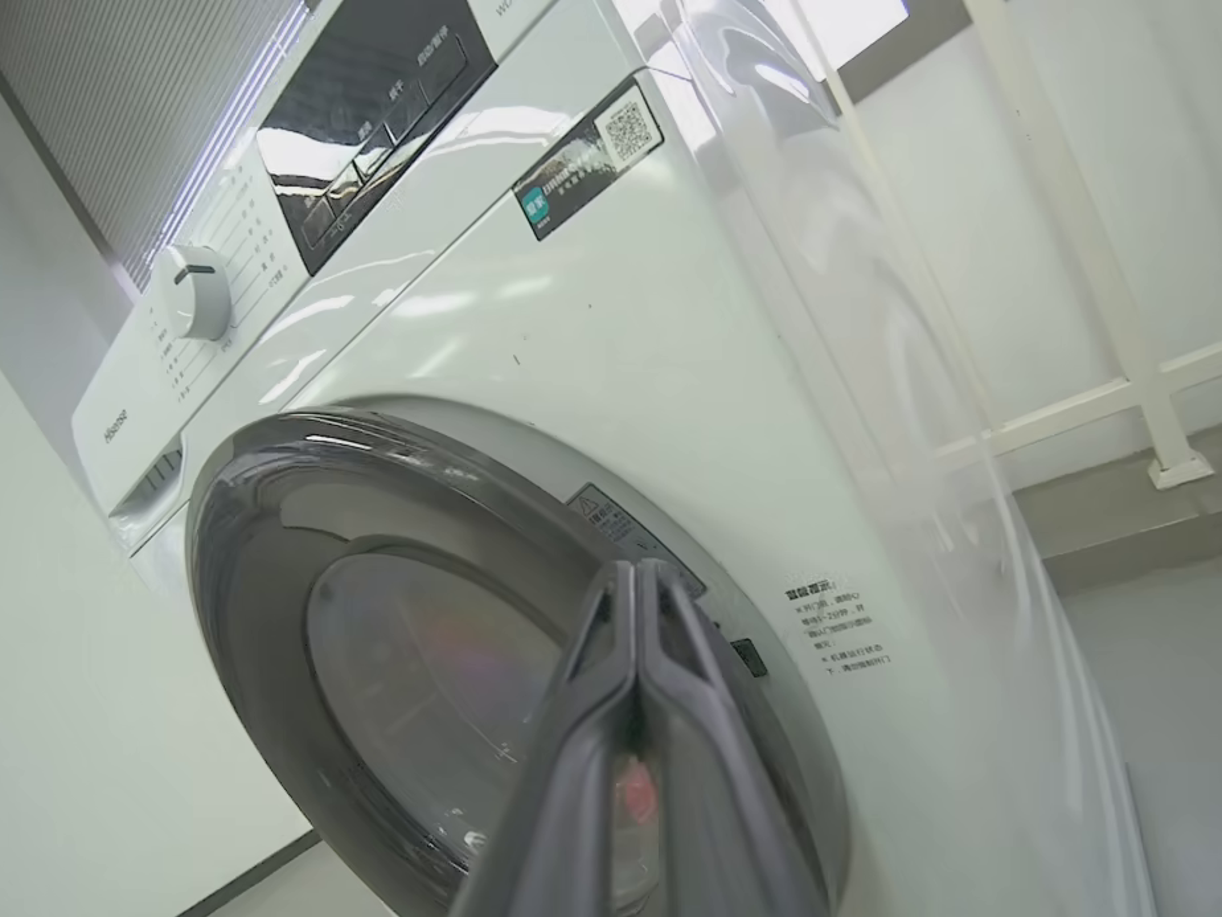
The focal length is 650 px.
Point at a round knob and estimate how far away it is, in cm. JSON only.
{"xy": [193, 293], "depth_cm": 30.2}
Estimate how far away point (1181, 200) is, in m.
0.850
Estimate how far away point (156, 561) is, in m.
0.437
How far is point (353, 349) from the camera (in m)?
0.295
